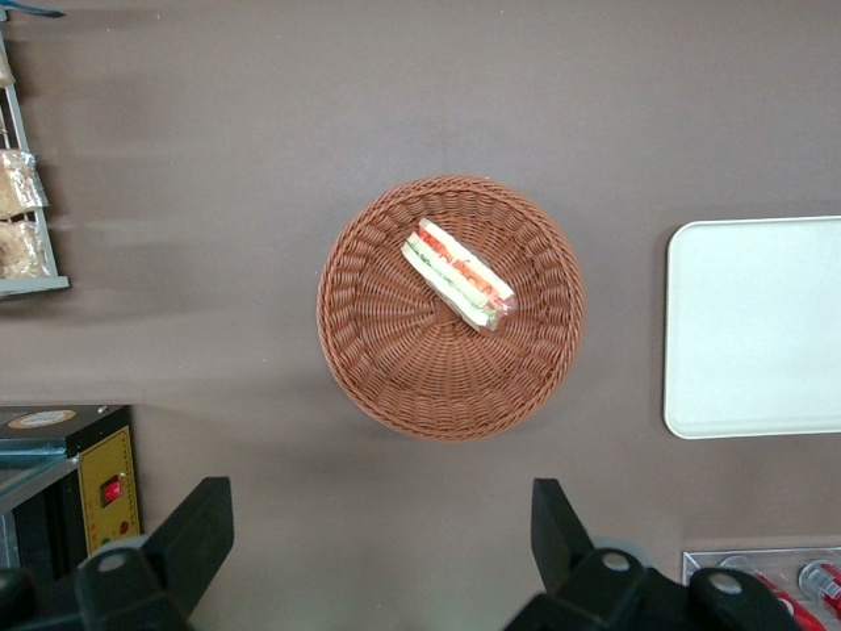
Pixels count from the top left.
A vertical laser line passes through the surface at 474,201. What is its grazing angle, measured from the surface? roughly 30 deg
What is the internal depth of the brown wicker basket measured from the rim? roughly 5 centimeters
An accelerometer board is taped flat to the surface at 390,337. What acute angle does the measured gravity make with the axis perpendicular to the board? roughly 2 deg
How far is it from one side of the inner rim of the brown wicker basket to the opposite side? roughly 28 centimeters
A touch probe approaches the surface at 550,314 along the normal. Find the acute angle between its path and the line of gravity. roughly 51 deg
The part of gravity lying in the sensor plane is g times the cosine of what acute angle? roughly 83 deg
